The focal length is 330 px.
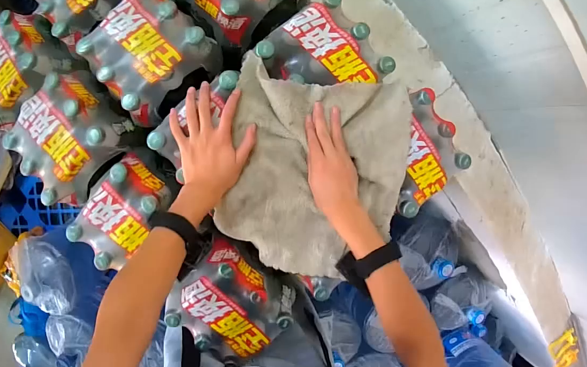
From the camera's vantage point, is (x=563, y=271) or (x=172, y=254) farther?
(x=563, y=271)

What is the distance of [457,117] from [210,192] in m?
0.61

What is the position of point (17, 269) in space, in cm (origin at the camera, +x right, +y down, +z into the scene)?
(-84.1, 23.7, 70.9)

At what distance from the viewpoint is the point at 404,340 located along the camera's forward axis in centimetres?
34.7

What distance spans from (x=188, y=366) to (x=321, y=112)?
0.43 m

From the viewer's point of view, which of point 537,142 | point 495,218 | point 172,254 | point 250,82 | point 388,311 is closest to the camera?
point 172,254

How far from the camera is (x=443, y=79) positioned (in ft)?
2.26

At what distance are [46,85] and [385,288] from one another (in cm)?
59.6

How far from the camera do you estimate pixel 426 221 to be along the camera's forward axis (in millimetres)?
1021

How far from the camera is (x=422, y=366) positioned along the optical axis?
300mm

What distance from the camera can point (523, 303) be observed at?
2.919ft

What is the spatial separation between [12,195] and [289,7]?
1411 millimetres

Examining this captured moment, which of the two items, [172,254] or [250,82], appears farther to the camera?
[250,82]

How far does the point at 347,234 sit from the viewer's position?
42.8 centimetres

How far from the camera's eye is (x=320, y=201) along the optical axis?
17.79 inches

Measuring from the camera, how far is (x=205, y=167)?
0.43 metres

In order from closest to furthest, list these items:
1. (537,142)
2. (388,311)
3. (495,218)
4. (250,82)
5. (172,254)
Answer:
(172,254) < (388,311) < (250,82) < (537,142) < (495,218)

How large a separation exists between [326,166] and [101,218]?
13.69 inches

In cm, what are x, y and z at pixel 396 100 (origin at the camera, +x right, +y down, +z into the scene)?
(15.6, -12.8, 47.9)

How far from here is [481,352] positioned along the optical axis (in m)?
1.01

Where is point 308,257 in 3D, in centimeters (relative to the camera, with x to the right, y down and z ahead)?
(2.3, 11.2, 49.2)

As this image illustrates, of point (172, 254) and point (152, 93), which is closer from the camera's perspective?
point (172, 254)

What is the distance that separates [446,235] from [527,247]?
28.6 cm
